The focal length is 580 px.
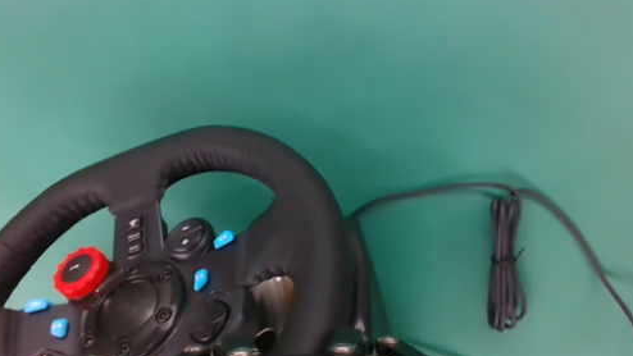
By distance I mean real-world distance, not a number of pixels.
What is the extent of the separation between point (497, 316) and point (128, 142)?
1.090 feet

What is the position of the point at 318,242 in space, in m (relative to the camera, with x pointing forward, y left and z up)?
(0.298, -0.001, -0.034)

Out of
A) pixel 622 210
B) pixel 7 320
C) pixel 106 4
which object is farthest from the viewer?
pixel 106 4

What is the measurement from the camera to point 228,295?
31.0 centimetres

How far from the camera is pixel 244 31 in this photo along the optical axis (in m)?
0.470

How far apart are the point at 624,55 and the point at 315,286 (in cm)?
30.3

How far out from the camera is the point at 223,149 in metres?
0.374

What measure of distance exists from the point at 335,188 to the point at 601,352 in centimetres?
23.9

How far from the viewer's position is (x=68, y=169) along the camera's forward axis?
19.76 inches

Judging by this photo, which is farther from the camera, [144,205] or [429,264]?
[429,264]

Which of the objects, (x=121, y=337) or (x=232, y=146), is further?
(x=232, y=146)

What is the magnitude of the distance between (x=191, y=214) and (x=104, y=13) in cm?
18.4

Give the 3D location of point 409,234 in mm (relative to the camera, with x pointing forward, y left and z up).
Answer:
(464, -74, -46)

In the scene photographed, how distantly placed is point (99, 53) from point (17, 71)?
7.9 cm

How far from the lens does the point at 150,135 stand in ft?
1.602

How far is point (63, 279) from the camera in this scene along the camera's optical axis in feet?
1.185

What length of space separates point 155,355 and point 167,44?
269 millimetres

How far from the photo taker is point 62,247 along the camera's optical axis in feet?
1.672

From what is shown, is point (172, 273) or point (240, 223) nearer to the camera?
point (172, 273)

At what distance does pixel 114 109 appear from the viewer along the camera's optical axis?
491 mm

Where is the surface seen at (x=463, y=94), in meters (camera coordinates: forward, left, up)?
(0.449, -0.112, 0.064)

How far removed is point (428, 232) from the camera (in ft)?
1.513

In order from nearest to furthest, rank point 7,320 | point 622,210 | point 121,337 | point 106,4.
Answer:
point 121,337, point 7,320, point 622,210, point 106,4
